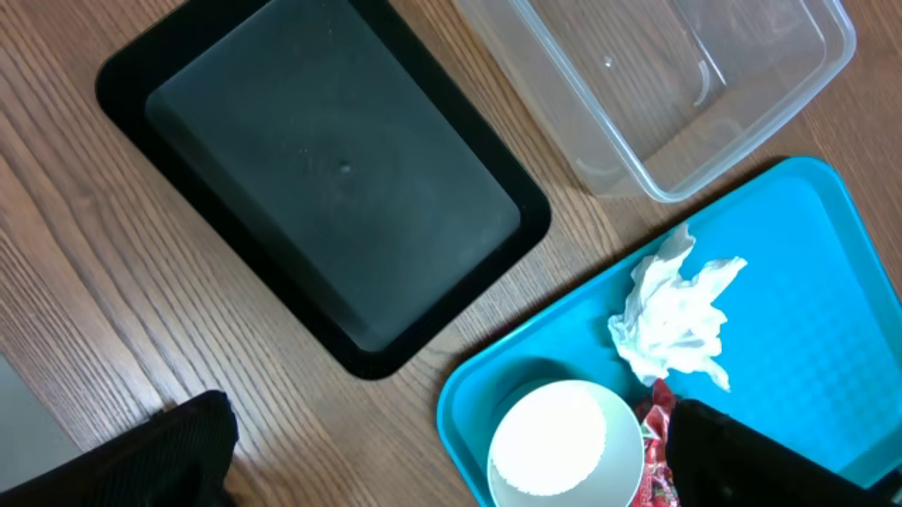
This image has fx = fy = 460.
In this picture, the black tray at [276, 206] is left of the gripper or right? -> Left!
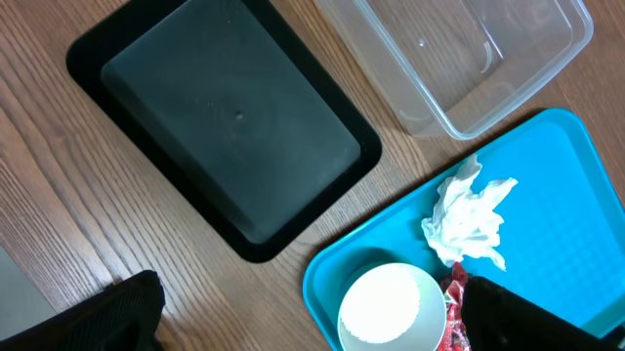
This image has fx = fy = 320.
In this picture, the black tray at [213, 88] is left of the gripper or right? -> Left!
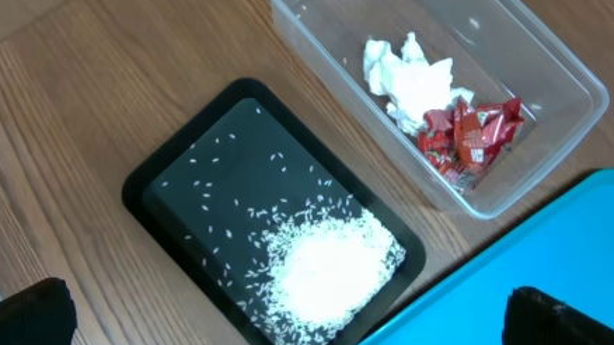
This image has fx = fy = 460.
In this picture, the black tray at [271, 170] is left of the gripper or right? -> Left!
